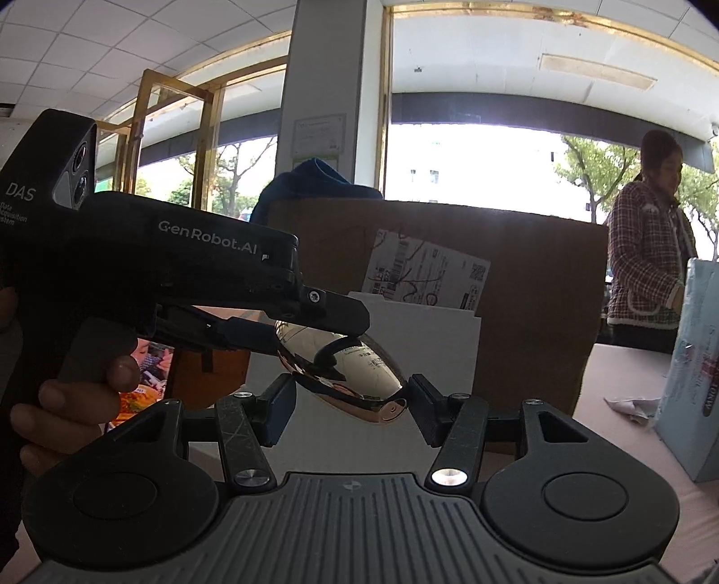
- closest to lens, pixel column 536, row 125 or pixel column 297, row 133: pixel column 297, row 133
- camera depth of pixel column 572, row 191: 9 feet
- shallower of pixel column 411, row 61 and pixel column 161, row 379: pixel column 161, row 379
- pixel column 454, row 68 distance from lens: 8 feet
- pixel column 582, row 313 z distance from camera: 1 foot
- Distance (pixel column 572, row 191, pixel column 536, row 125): 3 feet
